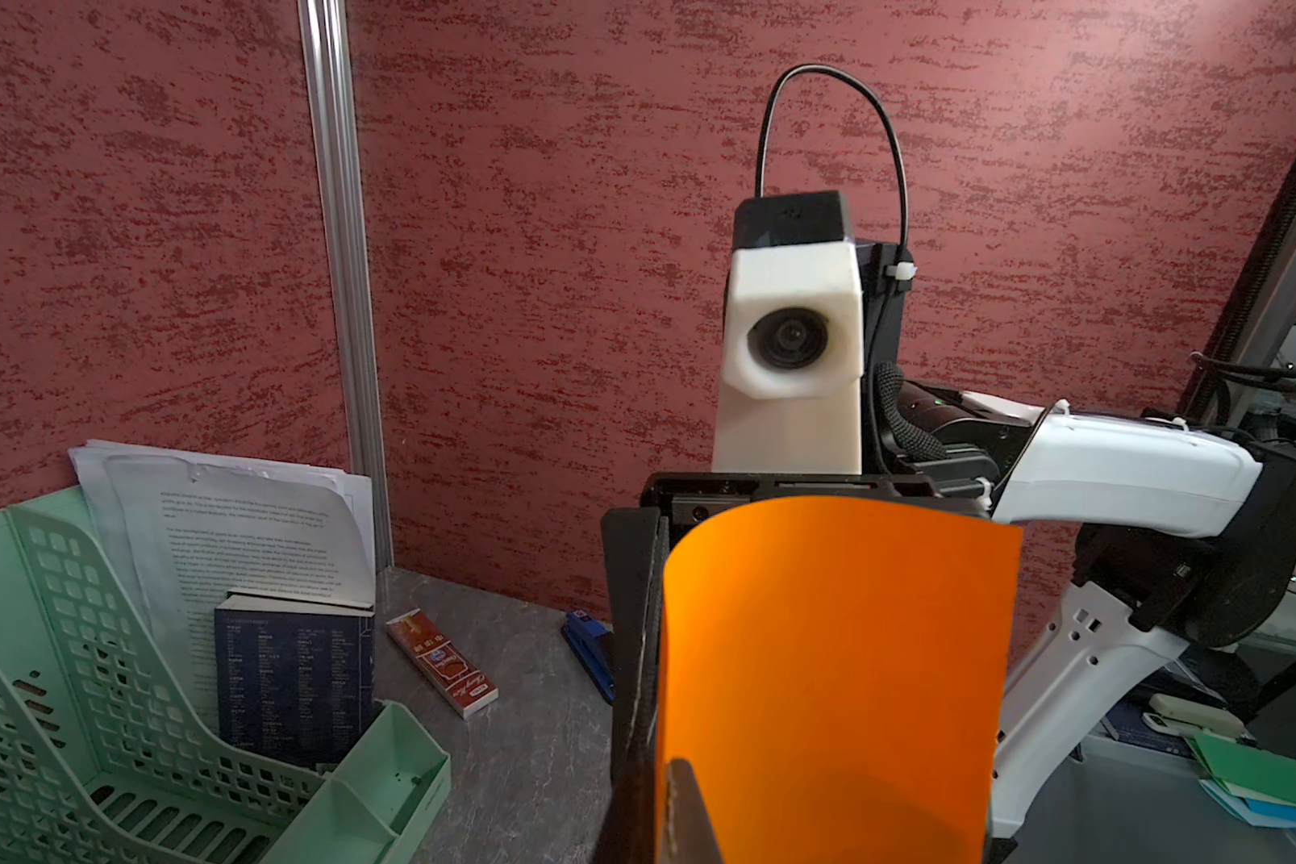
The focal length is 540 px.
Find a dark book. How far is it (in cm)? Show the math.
Pixel: (293, 650)
Opposite edges: (218, 678), (371, 685)
Size in pixels = √((371 − 218)² + (685 − 678)²) = 153 px
Actual size ≈ 13.2 cm
Distance = focal length × actual size / size in pixels = 540 × 13.2 / 153 = 46.6 cm
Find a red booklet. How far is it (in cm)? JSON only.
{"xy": [443, 663], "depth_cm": 68.9}
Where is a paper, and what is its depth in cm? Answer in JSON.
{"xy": [206, 526], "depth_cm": 48.6}
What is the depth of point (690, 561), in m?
0.10
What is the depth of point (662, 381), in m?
0.71
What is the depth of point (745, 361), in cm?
14.6
